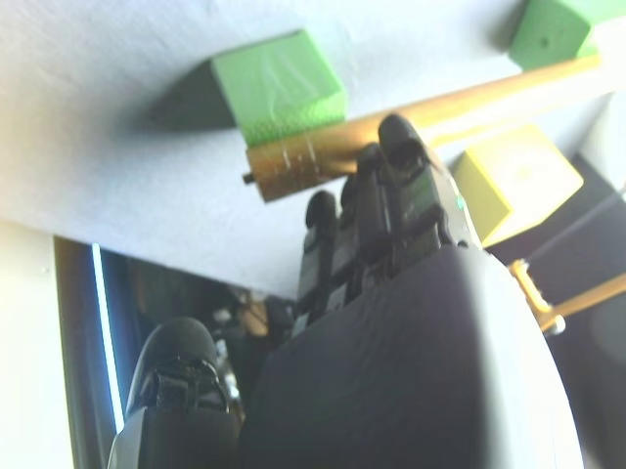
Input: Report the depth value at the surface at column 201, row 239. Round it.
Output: 35 centimeters from the camera.
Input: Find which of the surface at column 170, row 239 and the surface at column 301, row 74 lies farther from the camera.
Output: The surface at column 170, row 239 is the more distant one.
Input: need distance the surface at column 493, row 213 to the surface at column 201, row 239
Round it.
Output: Somewhere around 34 centimeters.
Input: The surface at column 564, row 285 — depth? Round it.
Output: I'd estimate 64 centimeters.
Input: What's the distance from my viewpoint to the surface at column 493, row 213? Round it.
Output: Depth: 39 centimeters.
